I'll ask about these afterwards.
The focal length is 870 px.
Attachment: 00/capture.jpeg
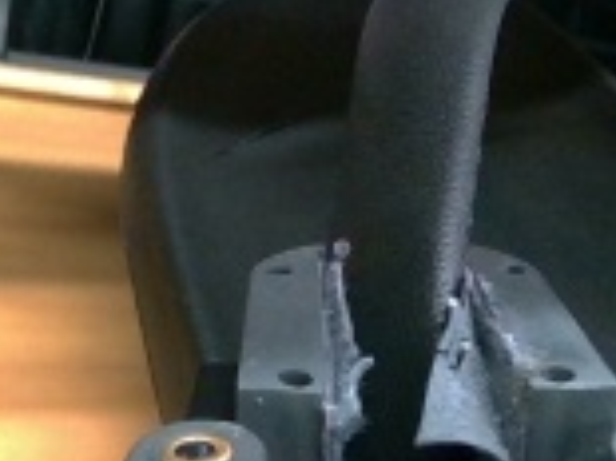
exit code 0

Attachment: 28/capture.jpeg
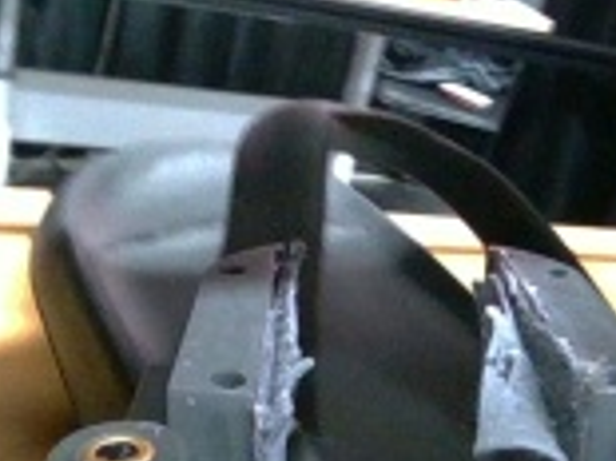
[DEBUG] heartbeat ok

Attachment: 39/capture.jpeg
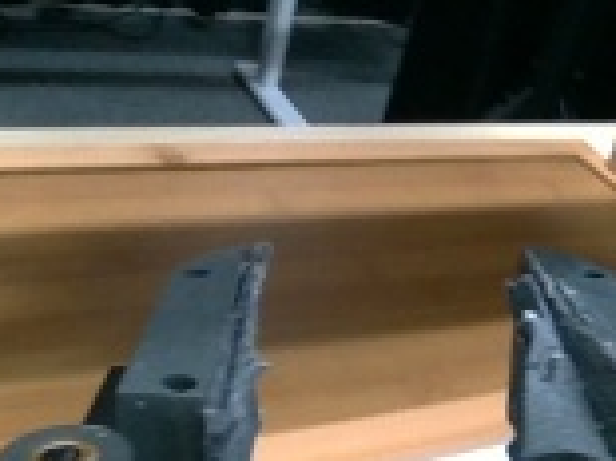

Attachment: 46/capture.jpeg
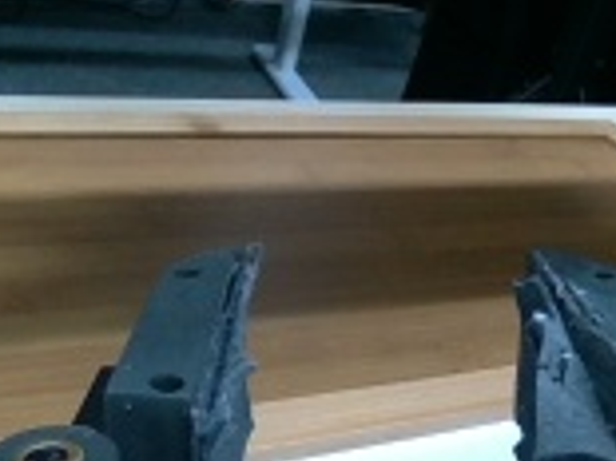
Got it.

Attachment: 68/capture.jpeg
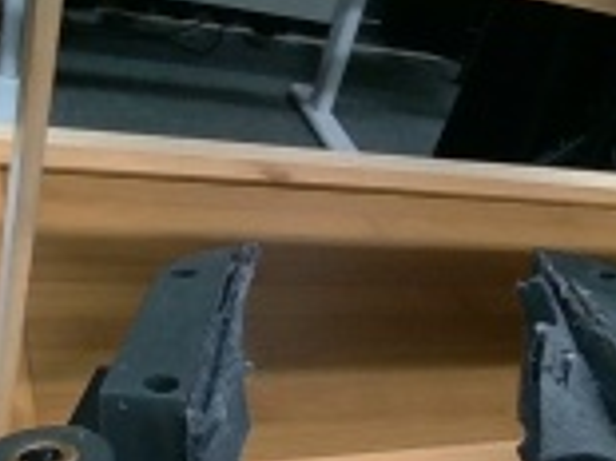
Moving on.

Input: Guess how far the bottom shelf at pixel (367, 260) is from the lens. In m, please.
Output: Roughly 0.429 m
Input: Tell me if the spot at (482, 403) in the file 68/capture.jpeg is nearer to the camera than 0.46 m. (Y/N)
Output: Y
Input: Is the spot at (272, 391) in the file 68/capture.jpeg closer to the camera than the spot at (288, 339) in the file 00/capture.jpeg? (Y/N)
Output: N
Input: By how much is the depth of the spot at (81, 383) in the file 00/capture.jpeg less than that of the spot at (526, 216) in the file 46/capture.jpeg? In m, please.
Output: 0.284 m
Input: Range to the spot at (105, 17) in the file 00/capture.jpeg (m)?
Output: Roughly 2.074 m
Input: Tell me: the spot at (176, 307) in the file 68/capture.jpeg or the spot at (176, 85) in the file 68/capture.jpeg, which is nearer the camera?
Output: The spot at (176, 307) in the file 68/capture.jpeg
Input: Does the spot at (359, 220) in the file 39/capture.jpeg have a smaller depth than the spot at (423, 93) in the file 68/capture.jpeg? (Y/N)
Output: Y
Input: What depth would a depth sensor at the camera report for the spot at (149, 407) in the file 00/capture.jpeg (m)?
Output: Roughly 0.177 m
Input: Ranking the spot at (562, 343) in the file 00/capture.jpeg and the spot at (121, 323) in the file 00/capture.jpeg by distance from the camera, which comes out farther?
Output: The spot at (121, 323) in the file 00/capture.jpeg
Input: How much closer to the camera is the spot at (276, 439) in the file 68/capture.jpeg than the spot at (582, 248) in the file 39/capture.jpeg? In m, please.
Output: 0.170 m
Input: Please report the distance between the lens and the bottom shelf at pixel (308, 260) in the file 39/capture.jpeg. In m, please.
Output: Roughly 0.409 m
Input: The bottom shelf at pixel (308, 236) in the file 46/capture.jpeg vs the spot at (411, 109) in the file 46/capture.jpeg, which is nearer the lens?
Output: The bottom shelf at pixel (308, 236) in the file 46/capture.jpeg
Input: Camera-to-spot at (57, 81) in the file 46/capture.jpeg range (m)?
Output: Roughly 1.897 m
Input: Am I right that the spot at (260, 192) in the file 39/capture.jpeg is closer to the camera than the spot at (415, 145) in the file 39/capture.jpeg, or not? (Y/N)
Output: Y
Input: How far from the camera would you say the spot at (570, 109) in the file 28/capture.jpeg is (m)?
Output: Roughly 1.555 m
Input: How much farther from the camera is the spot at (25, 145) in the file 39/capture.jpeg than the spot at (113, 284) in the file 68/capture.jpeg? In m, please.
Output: 0.089 m
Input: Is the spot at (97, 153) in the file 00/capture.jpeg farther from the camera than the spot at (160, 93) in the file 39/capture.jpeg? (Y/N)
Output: N
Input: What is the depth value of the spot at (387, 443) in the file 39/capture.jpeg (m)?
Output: Roughly 0.310 m
